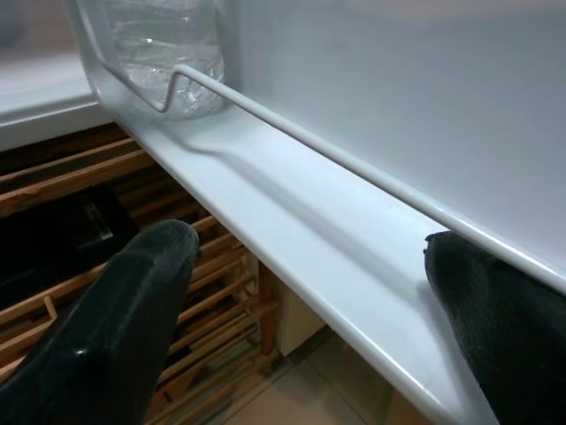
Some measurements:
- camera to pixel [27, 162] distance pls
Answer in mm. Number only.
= 310
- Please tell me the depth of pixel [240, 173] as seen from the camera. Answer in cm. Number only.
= 16.7
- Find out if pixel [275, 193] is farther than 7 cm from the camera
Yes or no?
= yes
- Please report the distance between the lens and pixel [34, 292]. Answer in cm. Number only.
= 36.3
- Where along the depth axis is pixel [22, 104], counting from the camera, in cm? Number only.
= 28.5
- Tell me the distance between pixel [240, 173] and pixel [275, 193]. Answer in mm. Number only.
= 22
